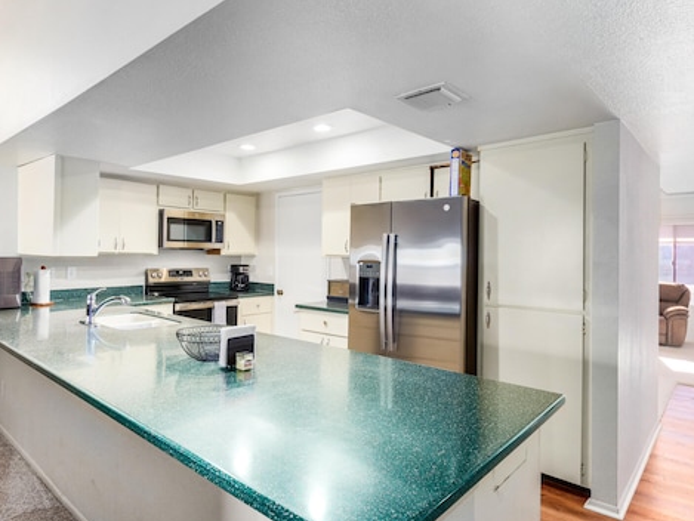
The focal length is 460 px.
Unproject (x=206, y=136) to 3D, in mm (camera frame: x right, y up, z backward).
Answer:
(-829, 727, -2592)

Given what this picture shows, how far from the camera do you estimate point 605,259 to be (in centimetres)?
247

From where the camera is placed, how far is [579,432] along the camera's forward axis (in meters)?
2.65

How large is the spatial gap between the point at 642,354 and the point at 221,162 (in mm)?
3732

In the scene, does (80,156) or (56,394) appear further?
(80,156)

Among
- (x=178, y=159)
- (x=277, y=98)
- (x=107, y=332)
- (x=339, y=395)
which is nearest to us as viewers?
(x=339, y=395)

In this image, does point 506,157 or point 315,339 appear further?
point 315,339

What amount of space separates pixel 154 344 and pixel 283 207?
3180 mm

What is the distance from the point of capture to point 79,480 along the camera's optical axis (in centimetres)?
212

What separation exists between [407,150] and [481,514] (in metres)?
2.63

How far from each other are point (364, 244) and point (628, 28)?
2.13 metres

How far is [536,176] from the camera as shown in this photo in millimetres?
2762

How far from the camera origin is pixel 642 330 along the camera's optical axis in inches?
123

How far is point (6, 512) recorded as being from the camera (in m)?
2.17

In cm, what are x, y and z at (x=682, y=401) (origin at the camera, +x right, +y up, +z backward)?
(298, -126, -443)

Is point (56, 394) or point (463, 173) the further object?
point (463, 173)

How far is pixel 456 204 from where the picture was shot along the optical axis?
2.87 m

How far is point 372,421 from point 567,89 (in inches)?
63.6

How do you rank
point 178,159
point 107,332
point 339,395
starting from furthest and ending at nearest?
point 178,159 > point 107,332 > point 339,395

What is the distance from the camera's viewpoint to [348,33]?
4.63 feet

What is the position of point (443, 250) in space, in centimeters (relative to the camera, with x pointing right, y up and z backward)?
(59, 6, -292)

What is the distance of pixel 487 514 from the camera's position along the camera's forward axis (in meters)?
1.23

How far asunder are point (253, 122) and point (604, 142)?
5.92 feet
